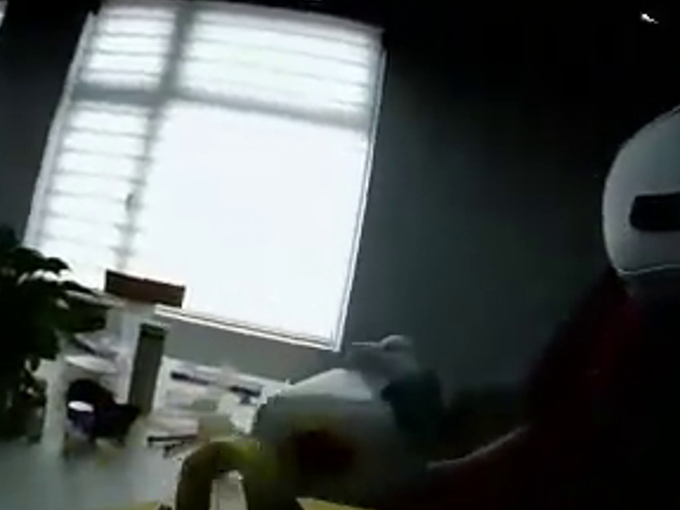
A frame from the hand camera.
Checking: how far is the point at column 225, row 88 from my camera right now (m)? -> 2.47
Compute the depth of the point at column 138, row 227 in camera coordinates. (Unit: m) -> 2.35
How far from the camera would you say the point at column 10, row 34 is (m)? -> 2.28
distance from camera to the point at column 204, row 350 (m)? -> 2.34
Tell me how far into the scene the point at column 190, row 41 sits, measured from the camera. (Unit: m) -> 2.46
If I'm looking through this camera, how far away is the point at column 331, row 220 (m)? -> 2.48
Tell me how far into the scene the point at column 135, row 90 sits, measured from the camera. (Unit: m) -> 2.40
